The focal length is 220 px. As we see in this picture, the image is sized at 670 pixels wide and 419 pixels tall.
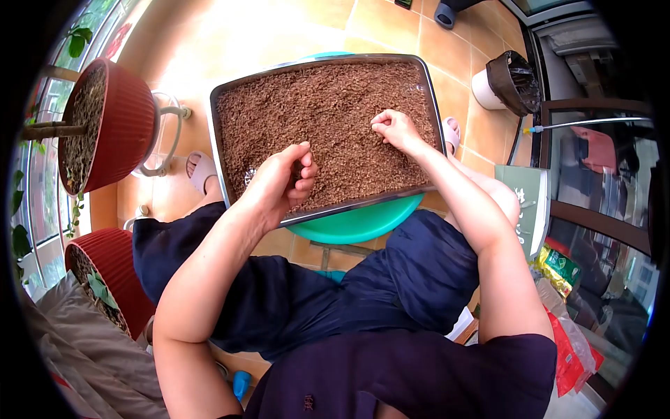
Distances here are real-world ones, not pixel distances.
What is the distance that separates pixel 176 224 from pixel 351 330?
36.7 centimetres

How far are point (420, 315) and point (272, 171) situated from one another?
0.38 metres

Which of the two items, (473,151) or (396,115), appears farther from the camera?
(473,151)

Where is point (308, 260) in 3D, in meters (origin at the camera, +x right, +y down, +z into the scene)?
(-0.103, 0.161, 0.740)

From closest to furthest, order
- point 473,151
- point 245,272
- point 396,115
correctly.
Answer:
point 245,272, point 396,115, point 473,151

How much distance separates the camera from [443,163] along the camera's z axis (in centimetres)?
33.2

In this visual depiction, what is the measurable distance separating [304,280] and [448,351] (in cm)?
34.5

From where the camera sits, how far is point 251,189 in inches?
9.50

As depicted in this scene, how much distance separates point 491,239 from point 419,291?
0.19m

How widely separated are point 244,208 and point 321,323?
26.5 cm

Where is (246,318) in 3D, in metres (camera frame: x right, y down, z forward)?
(-0.147, 0.167, 0.297)

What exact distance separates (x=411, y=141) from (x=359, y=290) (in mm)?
335

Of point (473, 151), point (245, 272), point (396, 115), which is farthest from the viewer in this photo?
point (473, 151)

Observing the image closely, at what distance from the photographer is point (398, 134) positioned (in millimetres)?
381

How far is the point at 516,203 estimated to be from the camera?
0.32m

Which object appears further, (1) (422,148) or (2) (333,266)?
(2) (333,266)

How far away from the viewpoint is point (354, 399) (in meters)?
0.17

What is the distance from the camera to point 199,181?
1.885 feet

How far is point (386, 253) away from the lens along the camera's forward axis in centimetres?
49.6

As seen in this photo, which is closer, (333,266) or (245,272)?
(245,272)

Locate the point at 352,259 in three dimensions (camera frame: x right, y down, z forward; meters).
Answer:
(0.056, 0.164, 0.772)

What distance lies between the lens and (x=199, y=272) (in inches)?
8.50

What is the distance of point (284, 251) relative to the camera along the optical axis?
716 mm
